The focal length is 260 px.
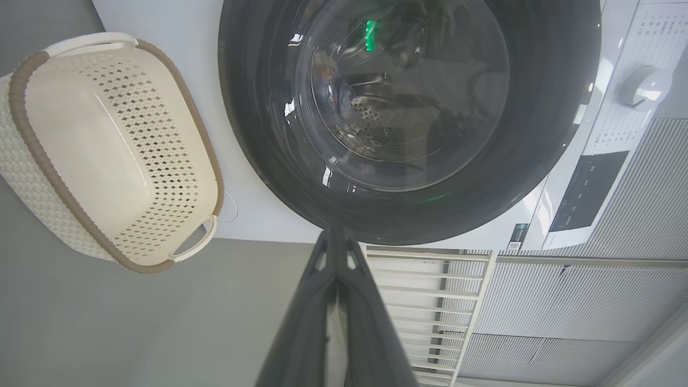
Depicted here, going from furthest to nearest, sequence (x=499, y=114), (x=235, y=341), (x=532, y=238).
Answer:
(x=235, y=341) → (x=532, y=238) → (x=499, y=114)

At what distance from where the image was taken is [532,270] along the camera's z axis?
1084 millimetres

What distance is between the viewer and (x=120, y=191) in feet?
1.389

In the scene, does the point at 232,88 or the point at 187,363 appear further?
the point at 187,363

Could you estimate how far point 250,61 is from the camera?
33.3 cm

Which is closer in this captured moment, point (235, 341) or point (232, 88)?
point (232, 88)

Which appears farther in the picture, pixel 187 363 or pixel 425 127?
pixel 187 363

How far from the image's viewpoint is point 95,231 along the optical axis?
10.39 inches

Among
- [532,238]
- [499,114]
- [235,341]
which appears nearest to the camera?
[499,114]

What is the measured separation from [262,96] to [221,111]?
10.6 cm

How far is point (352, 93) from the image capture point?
0.398 metres

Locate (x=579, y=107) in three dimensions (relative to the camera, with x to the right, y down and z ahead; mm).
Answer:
(272, -94, 292)

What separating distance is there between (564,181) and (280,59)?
44.6cm

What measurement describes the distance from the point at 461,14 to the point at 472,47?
0.135 feet

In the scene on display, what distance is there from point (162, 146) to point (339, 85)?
1.045 feet

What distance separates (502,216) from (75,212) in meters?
0.557

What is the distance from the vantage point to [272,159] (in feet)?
1.295

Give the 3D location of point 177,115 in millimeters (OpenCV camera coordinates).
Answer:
(-265, -117, 415)

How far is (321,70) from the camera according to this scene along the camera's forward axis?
38.7cm

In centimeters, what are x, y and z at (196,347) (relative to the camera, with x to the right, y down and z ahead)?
(-32.5, 35.4, 57.5)

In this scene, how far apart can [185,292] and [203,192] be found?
0.242m

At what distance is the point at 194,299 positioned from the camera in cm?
57.4

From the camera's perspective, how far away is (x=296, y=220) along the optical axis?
0.516m
